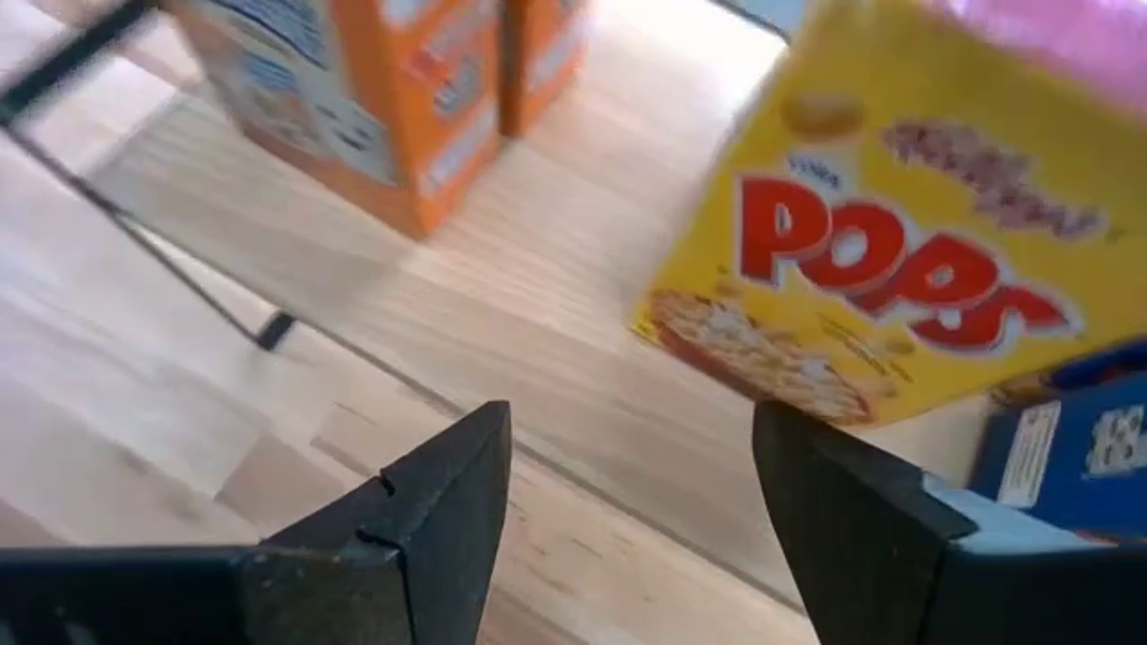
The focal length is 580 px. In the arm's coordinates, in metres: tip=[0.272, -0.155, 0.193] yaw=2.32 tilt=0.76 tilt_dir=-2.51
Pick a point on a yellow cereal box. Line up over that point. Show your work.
Yellow cereal box: pixel (905, 260)
Where the gripper would land: (599, 469)
Offset right in the picture ≈ 0.042 m
Offset up in the picture ≈ 0.023 m
Picture right, in the arm's axes = (cos(yaw), sin(yaw)) = (cos(2.32), sin(2.32)) = (-0.681, 0.732)
Picture up, in the arm's axes = (-sin(yaw), cos(yaw)) = (-0.732, -0.681)
Move = offset right * picture right + offset up * picture up = 0.042 * (-0.681, 0.732) + 0.023 * (-0.732, -0.681) = (-0.045, 0.015) m
New position = tip + move = (0.272, -0.155) + (-0.045, 0.015) = (0.227, -0.140) m
Distance to move = sqrt((-0.045)^2 + 0.015^2) = 0.047 m
Already lined up (within 0.02 m)? 0.047 >= 0.02, so no
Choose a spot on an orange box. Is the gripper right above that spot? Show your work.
Orange box: pixel (355, 79)
Where the gripper would land: (599, 469)
Offset right in the picture ≈ -0.061 m
Offset up in the picture ≈ 0.070 m
Picture right, in the arm's axes = (cos(yaw), sin(yaw)) = (cos(2.32), sin(2.32)) = (-0.681, 0.732)
Picture up, in the arm's axes = (-sin(yaw), cos(yaw)) = (-0.732, -0.681)
Move = offset right * picture right + offset up * picture up = -0.061 * (-0.681, 0.732) + 0.070 * (-0.732, -0.681) = (-0.010, -0.092) m
New position = tip + move = (0.272, -0.155) + (-0.010, -0.092) = (0.262, -0.247) m
Distance to move = sqrt((-0.010)^2 + (-0.092)^2) = 0.093 m
Lined up (within 0.02 m)? 0.093 >= 0.02, so no
